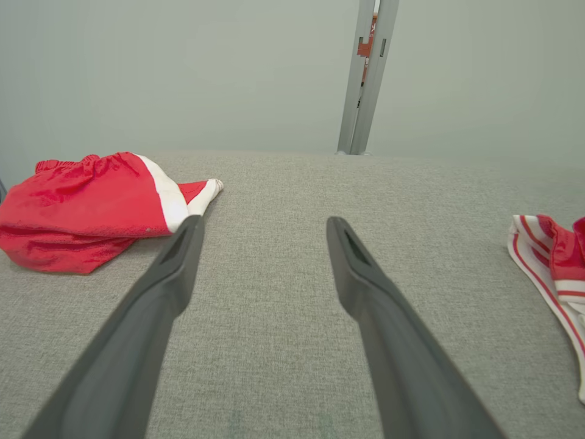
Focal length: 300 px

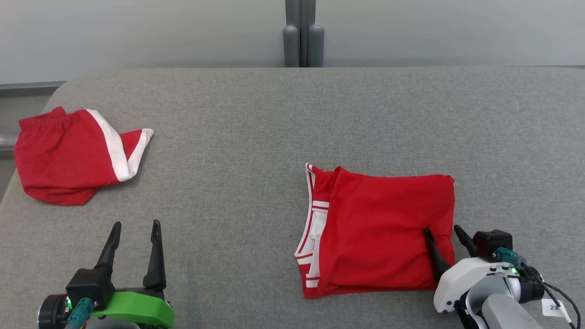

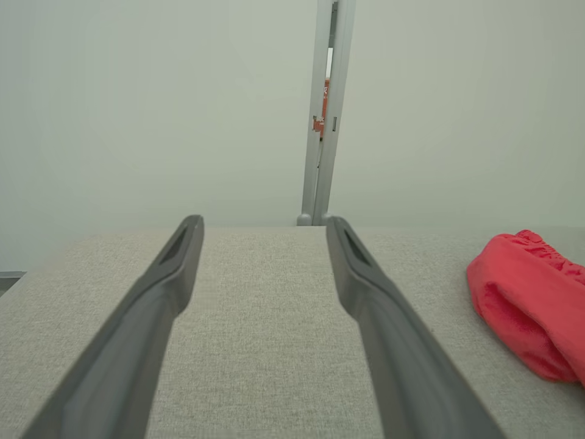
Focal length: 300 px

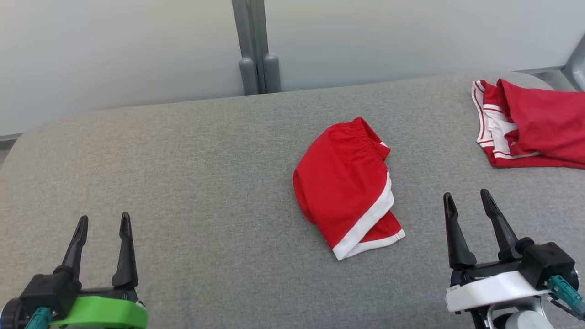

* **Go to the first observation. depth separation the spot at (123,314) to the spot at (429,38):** 58cm
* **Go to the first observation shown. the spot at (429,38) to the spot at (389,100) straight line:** 14cm
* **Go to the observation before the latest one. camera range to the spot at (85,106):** 60cm
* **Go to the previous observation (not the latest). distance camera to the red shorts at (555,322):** 26cm
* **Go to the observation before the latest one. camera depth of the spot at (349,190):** 82cm
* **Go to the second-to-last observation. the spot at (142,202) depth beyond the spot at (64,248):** 32cm
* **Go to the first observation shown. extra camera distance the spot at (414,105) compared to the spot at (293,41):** 10cm
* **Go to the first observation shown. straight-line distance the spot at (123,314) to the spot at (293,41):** 69cm
